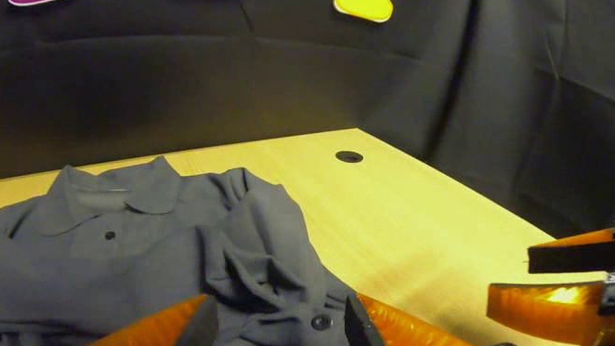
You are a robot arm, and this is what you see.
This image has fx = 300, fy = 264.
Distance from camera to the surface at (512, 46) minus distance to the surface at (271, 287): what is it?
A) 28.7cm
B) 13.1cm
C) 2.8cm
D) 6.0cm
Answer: A)
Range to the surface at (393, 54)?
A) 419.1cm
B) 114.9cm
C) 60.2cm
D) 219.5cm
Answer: C)
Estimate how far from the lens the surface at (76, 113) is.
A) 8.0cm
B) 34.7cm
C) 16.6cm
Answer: B)
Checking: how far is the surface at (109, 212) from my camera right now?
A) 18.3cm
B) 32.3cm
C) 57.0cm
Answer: B)
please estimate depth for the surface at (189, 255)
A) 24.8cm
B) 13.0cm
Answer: A)
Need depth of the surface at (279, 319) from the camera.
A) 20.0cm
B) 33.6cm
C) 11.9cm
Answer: A)
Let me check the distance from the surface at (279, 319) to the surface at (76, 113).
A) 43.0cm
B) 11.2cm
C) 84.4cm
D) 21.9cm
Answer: A)
